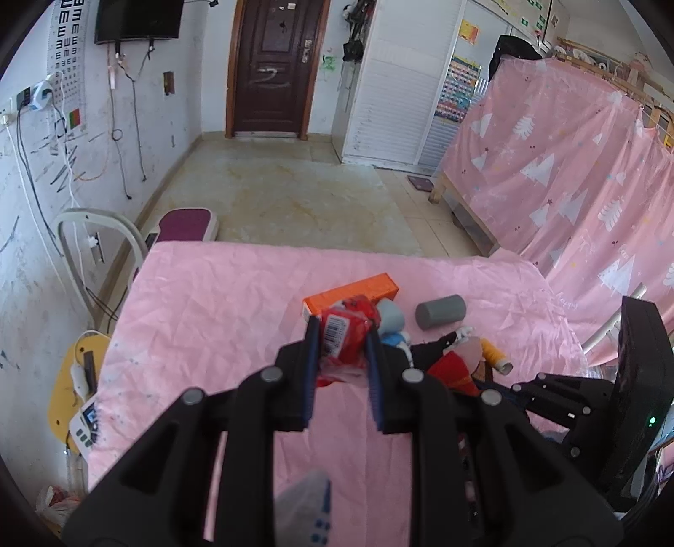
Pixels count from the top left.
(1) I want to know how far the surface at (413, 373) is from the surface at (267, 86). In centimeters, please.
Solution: 288.3 centimeters.
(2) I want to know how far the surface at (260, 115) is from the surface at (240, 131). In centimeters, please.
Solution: 28.1 centimeters.
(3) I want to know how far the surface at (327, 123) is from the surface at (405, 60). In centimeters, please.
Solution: 115.9 centimeters.
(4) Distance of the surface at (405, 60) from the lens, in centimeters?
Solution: 162.4 centimeters.
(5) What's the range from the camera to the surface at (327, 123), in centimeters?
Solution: 254.1 centimeters.
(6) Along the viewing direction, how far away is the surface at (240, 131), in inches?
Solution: 94.3 inches.
